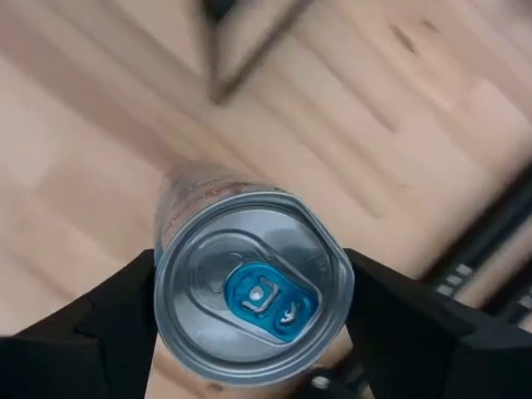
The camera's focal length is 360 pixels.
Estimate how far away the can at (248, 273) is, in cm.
9.2
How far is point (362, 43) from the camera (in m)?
0.255
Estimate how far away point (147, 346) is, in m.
0.085
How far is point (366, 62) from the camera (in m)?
0.257
